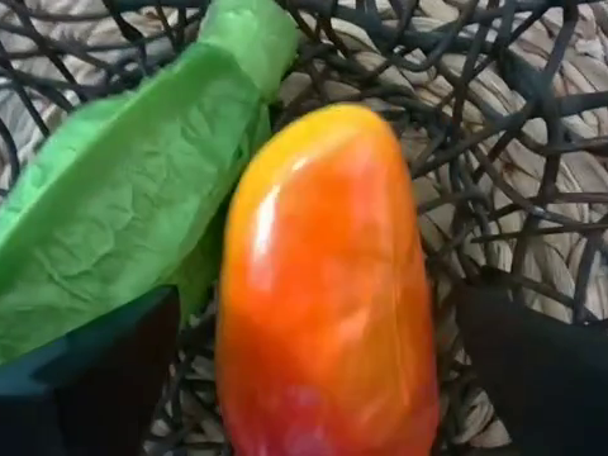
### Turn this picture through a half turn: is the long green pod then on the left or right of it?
right

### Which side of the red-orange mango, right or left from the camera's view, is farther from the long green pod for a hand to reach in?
right

